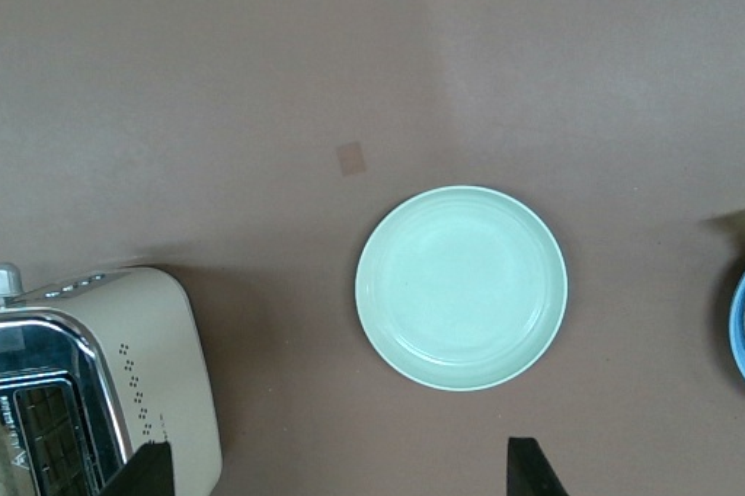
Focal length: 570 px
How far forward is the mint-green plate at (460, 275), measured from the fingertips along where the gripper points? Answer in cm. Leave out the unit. 38.4
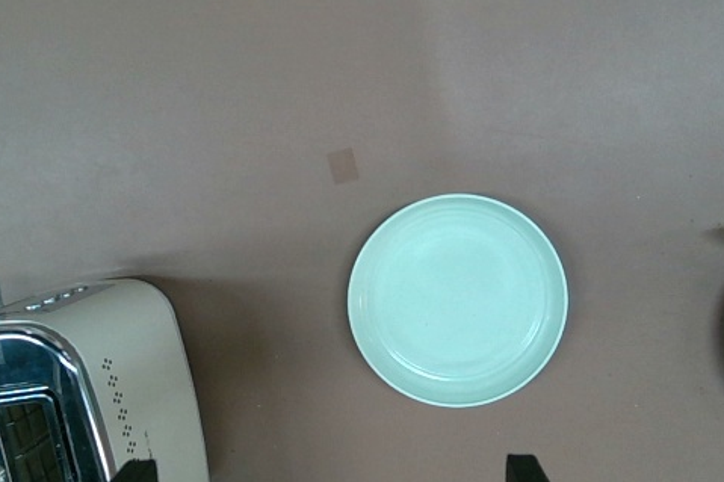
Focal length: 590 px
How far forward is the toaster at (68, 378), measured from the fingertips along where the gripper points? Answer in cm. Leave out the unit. 22.6
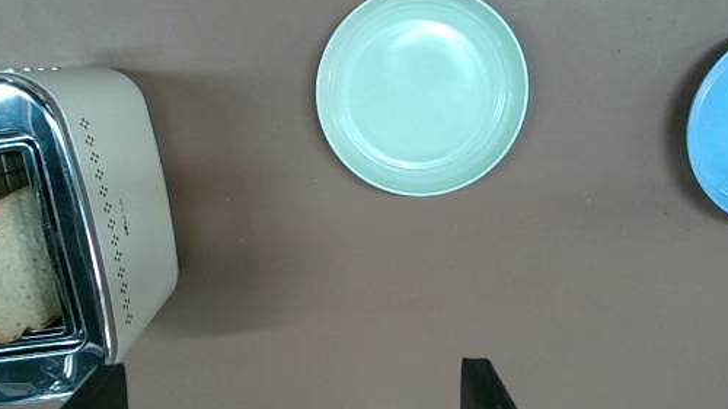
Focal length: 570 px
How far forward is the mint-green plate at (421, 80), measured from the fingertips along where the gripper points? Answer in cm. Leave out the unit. 39.1
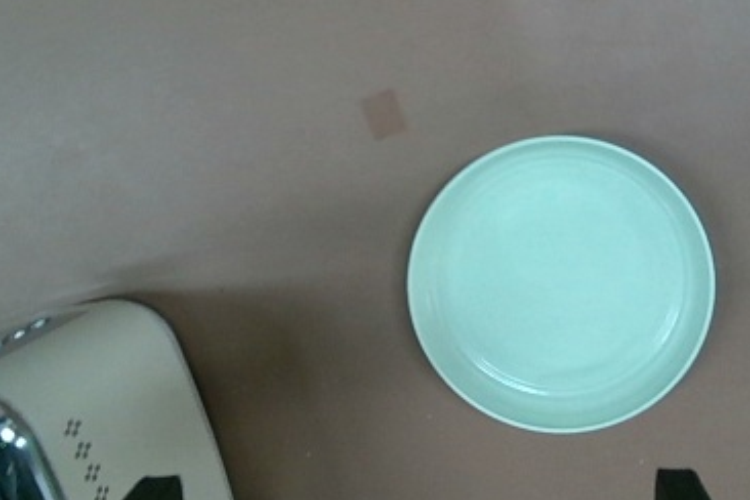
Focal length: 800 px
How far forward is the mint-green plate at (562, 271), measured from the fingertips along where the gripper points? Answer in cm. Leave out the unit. 36.7
